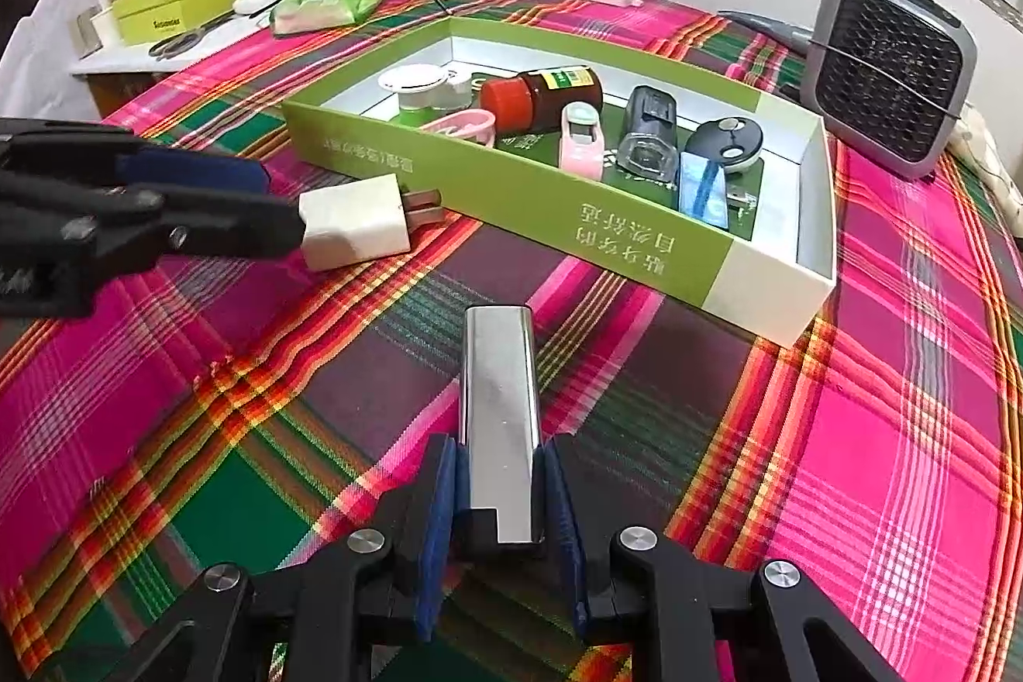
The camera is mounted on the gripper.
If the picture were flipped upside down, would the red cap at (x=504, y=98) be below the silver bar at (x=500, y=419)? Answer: Yes
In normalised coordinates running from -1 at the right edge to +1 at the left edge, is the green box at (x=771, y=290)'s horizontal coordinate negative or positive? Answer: Negative
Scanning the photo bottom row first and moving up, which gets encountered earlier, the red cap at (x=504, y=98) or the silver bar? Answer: The silver bar
